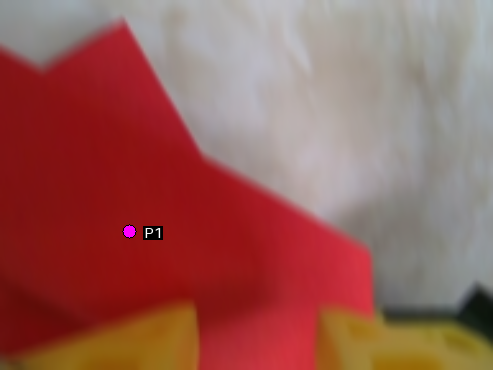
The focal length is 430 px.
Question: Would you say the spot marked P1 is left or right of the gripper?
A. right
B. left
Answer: B. left

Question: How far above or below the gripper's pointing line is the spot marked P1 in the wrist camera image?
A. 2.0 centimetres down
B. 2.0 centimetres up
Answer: B. 2.0 centimetres up

